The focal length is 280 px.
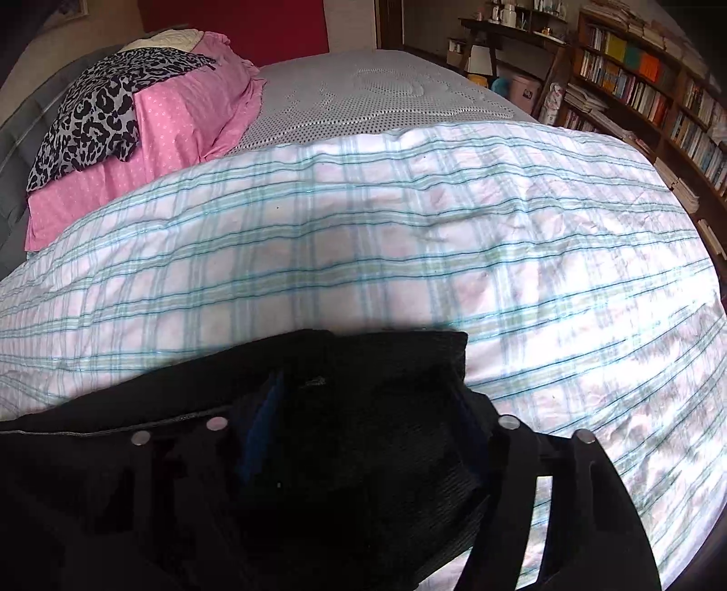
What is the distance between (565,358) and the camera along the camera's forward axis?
0.353 feet

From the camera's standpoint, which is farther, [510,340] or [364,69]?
[364,69]

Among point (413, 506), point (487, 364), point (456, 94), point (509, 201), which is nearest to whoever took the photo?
point (413, 506)

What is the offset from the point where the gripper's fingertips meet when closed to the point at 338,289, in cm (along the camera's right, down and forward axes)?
(-1.1, -4.0, 0.1)

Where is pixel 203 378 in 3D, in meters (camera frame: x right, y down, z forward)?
(-0.076, 0.039, 0.116)

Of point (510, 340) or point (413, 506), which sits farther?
point (510, 340)

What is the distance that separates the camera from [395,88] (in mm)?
805

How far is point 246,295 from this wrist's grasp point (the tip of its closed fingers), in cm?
7.0

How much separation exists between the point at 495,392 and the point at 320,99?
0.999 metres

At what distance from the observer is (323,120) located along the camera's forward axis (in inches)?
26.12

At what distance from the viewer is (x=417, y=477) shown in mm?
95

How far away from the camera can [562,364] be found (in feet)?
0.352

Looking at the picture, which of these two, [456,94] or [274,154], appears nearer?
[274,154]

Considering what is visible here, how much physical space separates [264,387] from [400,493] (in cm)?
6.9

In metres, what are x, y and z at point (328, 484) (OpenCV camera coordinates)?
(-0.013, 0.077, 0.096)

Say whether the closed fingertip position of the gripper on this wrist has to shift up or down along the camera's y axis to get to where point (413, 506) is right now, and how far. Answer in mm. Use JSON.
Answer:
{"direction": "down", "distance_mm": 47}

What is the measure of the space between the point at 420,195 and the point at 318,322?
0.092m

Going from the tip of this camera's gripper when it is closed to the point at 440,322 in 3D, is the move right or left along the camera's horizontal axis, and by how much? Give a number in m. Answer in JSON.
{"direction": "right", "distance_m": 0.034}

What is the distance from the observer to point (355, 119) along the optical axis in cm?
64.9

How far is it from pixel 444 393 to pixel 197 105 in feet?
2.610

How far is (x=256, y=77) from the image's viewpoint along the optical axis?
1146 mm

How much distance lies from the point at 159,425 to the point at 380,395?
0.113 metres

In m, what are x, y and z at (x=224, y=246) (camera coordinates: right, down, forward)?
(-0.078, -0.029, 0.146)

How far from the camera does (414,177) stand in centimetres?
15.9

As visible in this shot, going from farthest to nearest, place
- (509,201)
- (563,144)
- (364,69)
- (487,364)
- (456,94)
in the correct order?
(364,69), (456,94), (563,144), (509,201), (487,364)

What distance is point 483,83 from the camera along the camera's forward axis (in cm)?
192.0

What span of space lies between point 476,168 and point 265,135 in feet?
2.283
